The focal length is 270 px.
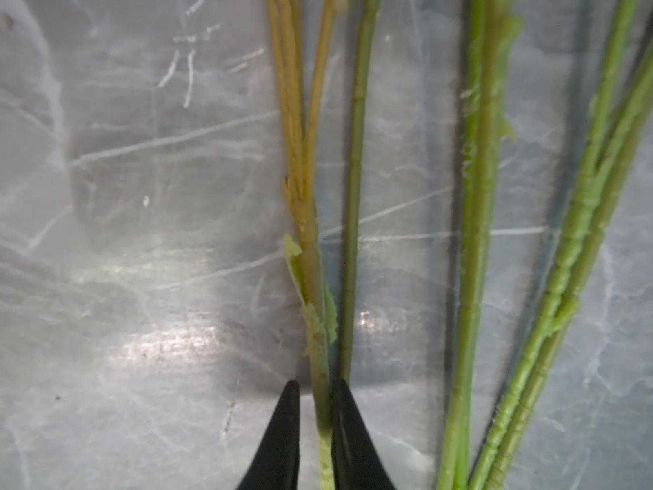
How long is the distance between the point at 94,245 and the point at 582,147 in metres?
0.153

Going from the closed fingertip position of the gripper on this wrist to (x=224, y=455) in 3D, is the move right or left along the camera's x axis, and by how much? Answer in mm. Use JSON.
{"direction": "left", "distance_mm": 34}

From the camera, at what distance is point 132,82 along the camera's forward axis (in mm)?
69

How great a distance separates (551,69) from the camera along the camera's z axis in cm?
8.3

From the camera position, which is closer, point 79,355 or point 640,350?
point 79,355

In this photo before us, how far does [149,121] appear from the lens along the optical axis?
0.072m

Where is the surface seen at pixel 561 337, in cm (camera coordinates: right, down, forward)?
(8.6, 3.2, 10.5)

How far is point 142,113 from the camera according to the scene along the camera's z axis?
0.071m

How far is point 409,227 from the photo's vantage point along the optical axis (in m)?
0.090

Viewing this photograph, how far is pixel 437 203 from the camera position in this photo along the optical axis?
0.089 metres

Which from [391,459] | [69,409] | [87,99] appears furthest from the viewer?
[391,459]

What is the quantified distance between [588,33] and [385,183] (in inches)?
2.77

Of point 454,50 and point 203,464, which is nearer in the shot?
point 454,50

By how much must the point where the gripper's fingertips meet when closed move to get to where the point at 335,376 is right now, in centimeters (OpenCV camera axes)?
(0.8, -0.4, 0.5)

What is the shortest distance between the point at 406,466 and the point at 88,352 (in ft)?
0.417

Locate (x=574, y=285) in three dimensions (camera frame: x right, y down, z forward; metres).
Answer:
(0.086, 0.013, 0.100)

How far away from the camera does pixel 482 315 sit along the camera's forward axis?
103mm

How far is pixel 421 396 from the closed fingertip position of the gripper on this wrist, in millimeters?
44

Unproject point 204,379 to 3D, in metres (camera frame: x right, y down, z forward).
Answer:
(-0.043, 0.044, 0.095)

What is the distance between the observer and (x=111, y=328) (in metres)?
0.086

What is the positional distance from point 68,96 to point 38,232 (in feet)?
0.122

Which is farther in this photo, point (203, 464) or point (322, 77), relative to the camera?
point (203, 464)

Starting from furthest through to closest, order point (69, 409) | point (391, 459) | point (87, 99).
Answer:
point (391, 459), point (69, 409), point (87, 99)

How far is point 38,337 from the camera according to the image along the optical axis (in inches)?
3.28

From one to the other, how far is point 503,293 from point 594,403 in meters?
0.073

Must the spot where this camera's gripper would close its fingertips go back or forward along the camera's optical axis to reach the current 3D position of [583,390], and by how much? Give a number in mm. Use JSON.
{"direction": "forward", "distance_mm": 25}

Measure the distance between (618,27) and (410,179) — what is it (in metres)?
0.070
